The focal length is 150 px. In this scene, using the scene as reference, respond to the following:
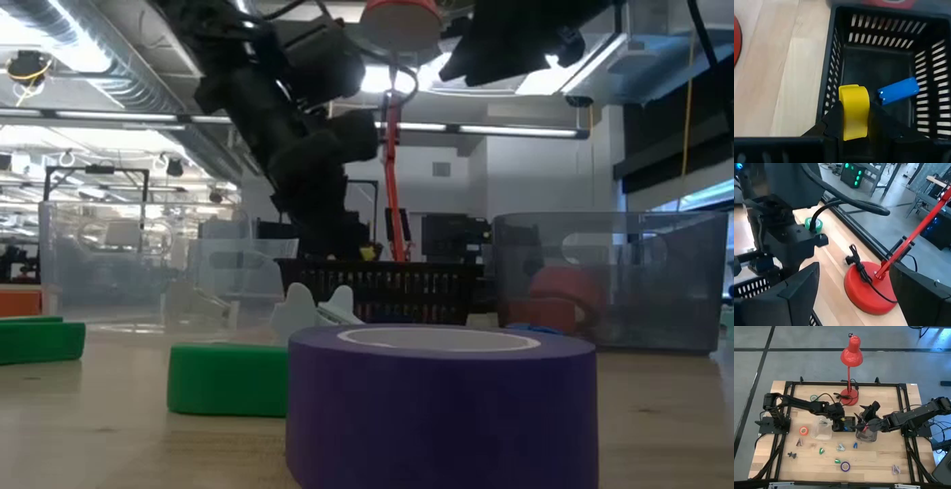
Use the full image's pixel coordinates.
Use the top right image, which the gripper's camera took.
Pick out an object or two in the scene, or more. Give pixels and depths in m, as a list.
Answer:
- yellow stapler [854,111]: 0.096 m

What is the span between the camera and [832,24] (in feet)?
0.409

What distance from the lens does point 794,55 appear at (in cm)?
17.4

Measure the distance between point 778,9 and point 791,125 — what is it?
147 millimetres

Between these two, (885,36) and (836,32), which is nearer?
(836,32)

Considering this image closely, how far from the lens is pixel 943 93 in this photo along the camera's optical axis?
130mm

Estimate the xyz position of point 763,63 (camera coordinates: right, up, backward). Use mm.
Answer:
(-93, 21, -169)

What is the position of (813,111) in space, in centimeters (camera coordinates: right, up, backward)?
(-3.1, -3.3, -15.9)

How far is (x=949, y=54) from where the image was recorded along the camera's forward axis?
0.423 ft

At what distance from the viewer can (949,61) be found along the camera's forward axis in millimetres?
129

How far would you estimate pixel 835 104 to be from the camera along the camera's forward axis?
0.101 m

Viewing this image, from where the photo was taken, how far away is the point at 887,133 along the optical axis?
6.8 cm

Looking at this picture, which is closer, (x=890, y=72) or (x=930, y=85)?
(x=930, y=85)

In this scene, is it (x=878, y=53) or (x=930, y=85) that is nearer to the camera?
(x=930, y=85)

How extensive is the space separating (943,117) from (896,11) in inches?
4.01

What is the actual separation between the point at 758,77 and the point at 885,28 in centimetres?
15.0

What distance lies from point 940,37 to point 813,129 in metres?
0.146

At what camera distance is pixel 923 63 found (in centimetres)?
16.4
